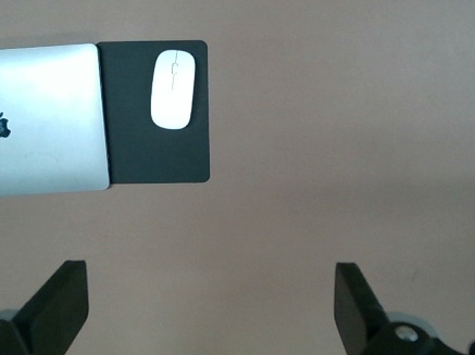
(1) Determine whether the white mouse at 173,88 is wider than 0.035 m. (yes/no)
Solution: Yes
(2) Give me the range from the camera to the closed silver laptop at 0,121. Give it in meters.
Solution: 0.604 m
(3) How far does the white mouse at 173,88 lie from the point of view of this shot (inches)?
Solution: 23.8 in
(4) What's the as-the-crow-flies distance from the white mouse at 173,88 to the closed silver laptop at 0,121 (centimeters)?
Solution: 25.4 cm
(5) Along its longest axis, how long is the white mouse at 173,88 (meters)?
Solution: 0.112 m
